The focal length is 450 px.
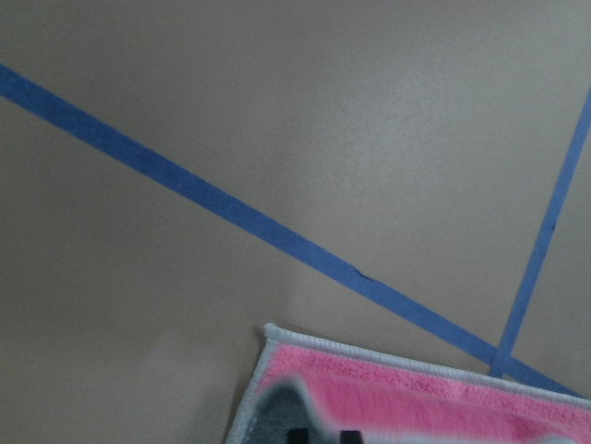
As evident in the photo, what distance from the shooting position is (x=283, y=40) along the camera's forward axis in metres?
0.206

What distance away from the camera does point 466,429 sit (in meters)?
0.225

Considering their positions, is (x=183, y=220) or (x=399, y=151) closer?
(x=183, y=220)

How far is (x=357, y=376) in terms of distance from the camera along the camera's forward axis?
21.1 centimetres

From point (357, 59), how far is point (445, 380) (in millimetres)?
166

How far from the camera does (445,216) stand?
0.797 ft

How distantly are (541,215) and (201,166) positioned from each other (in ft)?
0.643

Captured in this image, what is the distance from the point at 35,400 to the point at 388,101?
197 mm

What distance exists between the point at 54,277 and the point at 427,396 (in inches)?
6.81

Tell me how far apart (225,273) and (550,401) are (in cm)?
20.4

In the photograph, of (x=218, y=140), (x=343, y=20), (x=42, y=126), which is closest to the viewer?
(x=42, y=126)

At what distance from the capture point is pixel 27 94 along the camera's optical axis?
16.5cm

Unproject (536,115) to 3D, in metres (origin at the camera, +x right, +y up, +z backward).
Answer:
(0.120, 0.064, -0.269)

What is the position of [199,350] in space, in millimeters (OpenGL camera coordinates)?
(-56, -53, -187)

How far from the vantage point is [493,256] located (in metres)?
0.255

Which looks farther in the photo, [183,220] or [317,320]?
[317,320]

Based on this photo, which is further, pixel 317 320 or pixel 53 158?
pixel 317 320

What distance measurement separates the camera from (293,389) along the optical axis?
194mm

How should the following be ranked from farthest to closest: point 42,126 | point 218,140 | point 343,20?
point 343,20 → point 218,140 → point 42,126

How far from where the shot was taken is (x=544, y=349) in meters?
0.269

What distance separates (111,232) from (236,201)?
50 millimetres

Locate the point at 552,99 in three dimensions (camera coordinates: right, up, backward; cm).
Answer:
(13.3, 7.5, -27.4)

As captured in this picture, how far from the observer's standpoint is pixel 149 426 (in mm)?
180
